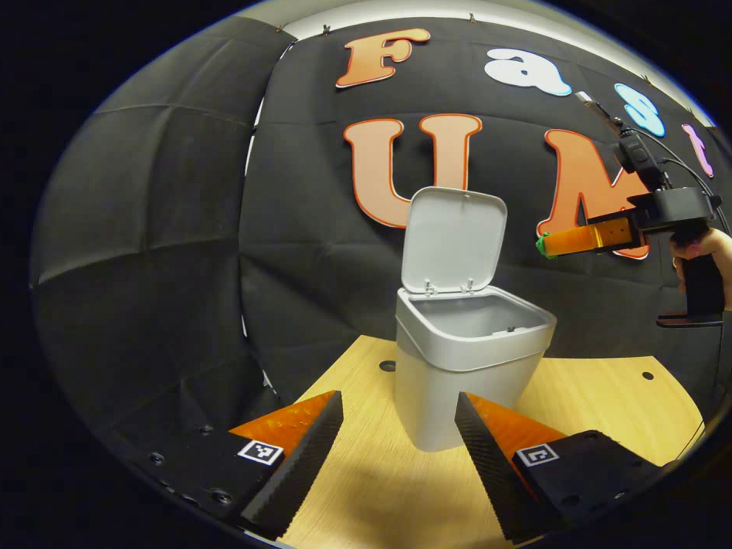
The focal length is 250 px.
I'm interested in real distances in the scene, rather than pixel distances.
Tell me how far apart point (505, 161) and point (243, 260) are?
28.29 inches

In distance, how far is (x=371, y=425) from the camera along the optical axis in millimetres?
413

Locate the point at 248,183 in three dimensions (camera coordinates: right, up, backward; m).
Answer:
(-0.327, 0.278, -0.576)

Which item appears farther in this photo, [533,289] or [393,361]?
[393,361]

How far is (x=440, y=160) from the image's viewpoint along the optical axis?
1.543 ft

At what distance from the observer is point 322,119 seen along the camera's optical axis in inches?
21.39

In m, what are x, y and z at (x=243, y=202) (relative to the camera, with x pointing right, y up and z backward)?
(-0.340, 0.221, -0.593)

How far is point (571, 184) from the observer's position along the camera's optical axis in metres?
0.377

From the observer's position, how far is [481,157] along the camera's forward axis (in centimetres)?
44.8

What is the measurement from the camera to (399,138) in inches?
19.67

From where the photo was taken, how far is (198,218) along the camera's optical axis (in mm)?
486

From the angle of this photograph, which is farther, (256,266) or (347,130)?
(256,266)

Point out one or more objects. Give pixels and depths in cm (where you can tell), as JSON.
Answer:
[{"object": "light wooden table", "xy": [598, 399]}, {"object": "grey desktop bin", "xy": [437, 399], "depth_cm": 28.5}]

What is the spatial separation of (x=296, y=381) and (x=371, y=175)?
765mm

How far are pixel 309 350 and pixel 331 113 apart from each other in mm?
787

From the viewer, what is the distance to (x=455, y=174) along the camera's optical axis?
471 mm

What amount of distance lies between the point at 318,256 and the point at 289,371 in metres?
0.461
